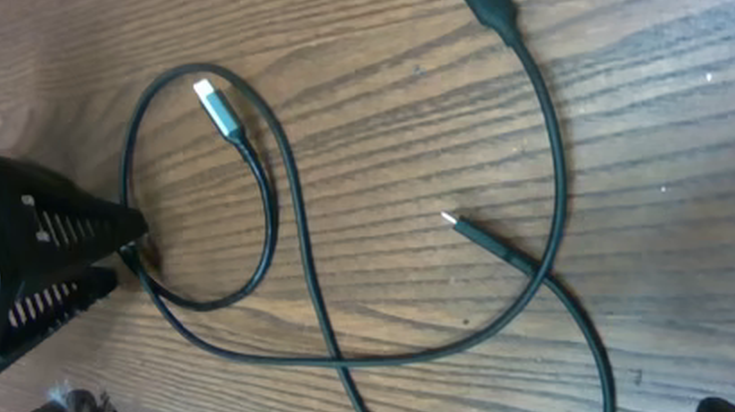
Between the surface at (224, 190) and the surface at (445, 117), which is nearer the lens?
the surface at (445, 117)
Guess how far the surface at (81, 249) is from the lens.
approx. 290 mm
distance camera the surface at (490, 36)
approx. 223 mm
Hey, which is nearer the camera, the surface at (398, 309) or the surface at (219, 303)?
the surface at (398, 309)
